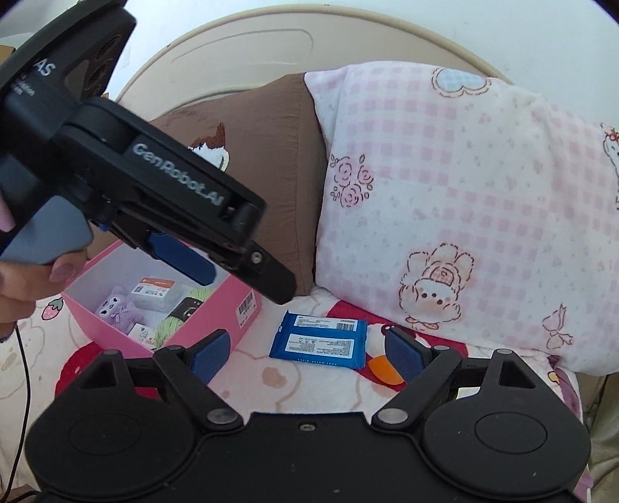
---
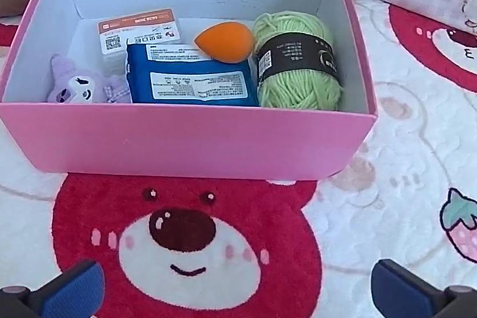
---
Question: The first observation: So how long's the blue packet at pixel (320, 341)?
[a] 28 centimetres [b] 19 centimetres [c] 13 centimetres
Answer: c

